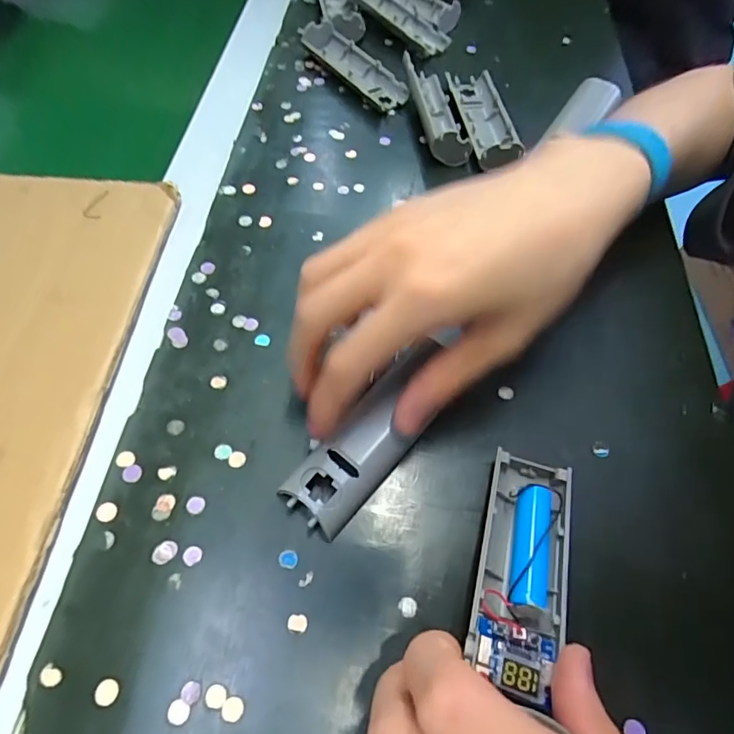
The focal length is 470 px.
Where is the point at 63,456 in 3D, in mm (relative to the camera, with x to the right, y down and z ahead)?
(-138, 41, 215)

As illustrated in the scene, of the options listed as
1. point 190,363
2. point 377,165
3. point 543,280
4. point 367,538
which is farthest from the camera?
point 377,165

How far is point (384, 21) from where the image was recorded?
40.1 centimetres

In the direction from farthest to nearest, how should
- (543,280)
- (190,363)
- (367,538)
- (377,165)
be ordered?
(377,165) > (190,363) > (367,538) > (543,280)

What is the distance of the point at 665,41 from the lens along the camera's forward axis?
0.661 metres

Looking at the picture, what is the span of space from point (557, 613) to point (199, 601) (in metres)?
0.143

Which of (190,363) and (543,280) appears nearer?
(543,280)

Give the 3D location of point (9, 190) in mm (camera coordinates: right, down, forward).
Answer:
(-225, -112, 299)

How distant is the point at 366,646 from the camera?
193 mm

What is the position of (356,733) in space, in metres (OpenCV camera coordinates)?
(-0.004, 0.138, 0.178)

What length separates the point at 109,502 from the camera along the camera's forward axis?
0.215m

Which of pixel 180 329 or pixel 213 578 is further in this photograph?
pixel 180 329

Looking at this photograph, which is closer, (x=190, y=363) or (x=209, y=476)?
(x=209, y=476)

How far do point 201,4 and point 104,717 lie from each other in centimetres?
102.7

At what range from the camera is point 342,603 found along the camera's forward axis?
0.657 feet

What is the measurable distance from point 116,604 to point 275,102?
0.348 meters

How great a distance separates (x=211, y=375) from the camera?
0.250 meters

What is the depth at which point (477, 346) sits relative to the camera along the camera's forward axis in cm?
19.4

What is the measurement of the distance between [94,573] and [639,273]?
32.2cm

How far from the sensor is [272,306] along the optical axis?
10.74 inches

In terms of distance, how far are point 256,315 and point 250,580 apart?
13.8cm

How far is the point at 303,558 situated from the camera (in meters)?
0.208
